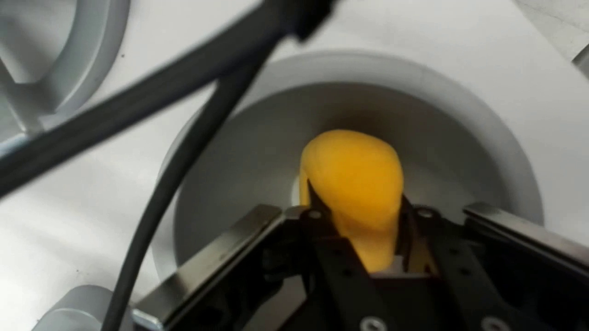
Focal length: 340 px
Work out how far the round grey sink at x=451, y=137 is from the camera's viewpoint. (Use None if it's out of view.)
Measured from the camera, the round grey sink at x=451, y=137 is 0.132 m away.
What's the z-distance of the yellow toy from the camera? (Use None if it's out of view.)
Relative to the camera, the yellow toy sits at a depth of 0.131 m.
